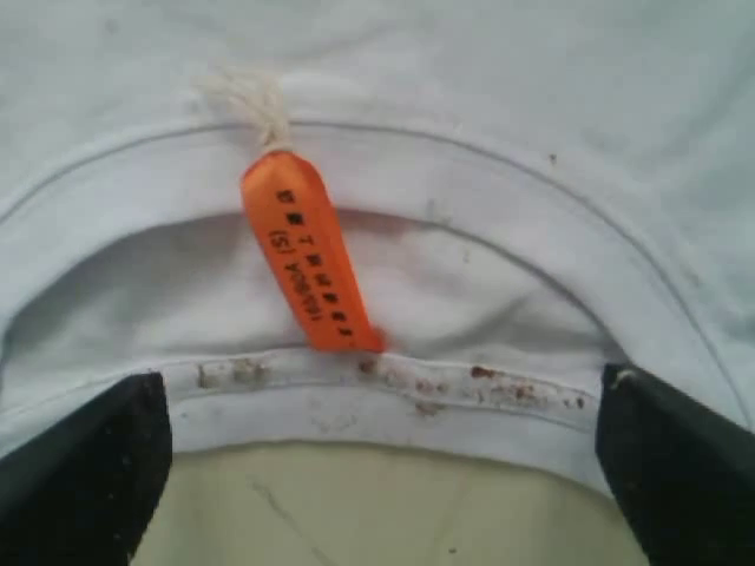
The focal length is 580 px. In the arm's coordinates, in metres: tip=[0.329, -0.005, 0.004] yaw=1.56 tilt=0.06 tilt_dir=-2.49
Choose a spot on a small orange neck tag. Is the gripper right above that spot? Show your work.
Small orange neck tag: pixel (301, 252)
Spot straight below the gripper: (385, 358)
Offset right in the picture ≈ -0.017 m
Offset up in the picture ≈ 0.031 m
Picture right, in the arm's axes = (cos(yaw), sin(yaw)) = (cos(1.56), sin(1.56)) = (0.011, 1.000)
Picture up, in the arm's axes = (-sin(yaw), cos(yaw)) = (-1.000, 0.011)
Move = offset right × picture right + offset up × picture up = -0.017 × (0.011, 1.000) + 0.031 × (-1.000, 0.011) = (-0.031, -0.017) m
Goal = tip + move = (0.329, -0.005) + (-0.031, -0.017) = (0.298, -0.022) m
Distance to move = √((-0.031)² + (-0.017)²) = 0.035 m
Lined up (within 0.02 m)? 0.035 ≥ 0.02, so no
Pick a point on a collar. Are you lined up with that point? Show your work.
Collar: pixel (389, 407)
Spot straight below the gripper: (385, 358)
Offset right in the picture ≈ 0.002 m
Offset up in the picture ≈ -0.014 m
Picture right, in the arm's axes = (cos(yaw), sin(yaw)) = (cos(1.56), sin(1.56)) = (0.011, 1.000)
Picture up, in the arm's axes = (-sin(yaw), cos(yaw)) = (-1.000, 0.011)
Move = offset right × picture right + offset up × picture up = 0.002 × (0.011, 1.000) + (-0.014) × (-1.000, 0.011) = (0.014, 0.002) m
Goal = tip + move = (0.329, -0.005) + (0.014, 0.002) = (0.343, -0.003) m
Distance to move = √(0.014² + 0.002²) = 0.014 m
Lined up (within 0.02 m)? 0.014 < 0.02, so yes
